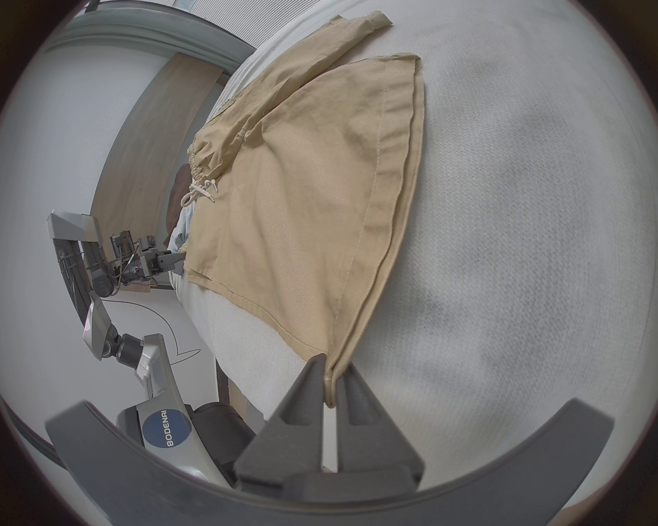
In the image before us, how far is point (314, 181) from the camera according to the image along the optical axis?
0.392 feet

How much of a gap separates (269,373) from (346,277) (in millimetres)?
128

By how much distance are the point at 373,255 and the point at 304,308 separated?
6.0 cm

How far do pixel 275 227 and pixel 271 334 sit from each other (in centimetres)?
9.3

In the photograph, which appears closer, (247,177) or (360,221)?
(360,221)

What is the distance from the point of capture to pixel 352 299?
0.282ft

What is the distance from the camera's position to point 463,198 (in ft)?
0.22

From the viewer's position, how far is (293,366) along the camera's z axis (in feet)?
0.42

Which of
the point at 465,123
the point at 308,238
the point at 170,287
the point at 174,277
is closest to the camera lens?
the point at 465,123

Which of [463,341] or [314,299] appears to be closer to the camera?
[463,341]

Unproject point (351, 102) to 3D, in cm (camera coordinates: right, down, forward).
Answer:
(1.7, -11.8, 10.2)

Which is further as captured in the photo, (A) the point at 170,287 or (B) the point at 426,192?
(A) the point at 170,287

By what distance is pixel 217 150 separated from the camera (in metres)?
0.26

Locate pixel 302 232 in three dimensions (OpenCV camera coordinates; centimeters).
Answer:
(-1.8, -2.3, 12.7)

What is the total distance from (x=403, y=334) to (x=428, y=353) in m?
0.02

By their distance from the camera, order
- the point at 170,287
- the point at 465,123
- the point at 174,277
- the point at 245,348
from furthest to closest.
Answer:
the point at 170,287
the point at 174,277
the point at 245,348
the point at 465,123

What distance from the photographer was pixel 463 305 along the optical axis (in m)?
0.07

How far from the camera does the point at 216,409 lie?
0.25 metres

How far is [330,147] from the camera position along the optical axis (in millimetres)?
117

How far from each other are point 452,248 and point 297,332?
0.348 ft

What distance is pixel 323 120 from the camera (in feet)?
0.40

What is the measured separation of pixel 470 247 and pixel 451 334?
4.0 centimetres

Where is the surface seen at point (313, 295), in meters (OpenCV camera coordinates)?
(-0.010, 0.020, 0.114)
